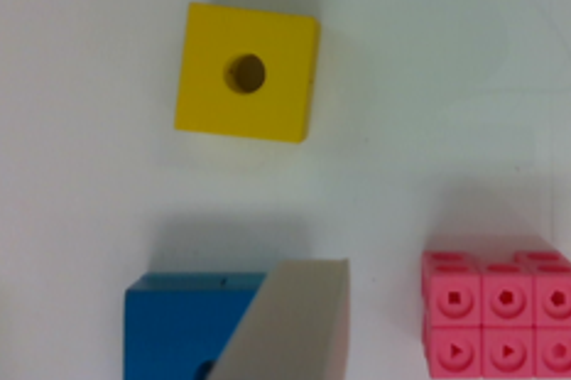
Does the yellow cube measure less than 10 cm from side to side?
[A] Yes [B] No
[A]

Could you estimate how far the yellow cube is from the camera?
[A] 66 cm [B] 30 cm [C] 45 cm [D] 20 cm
[B]

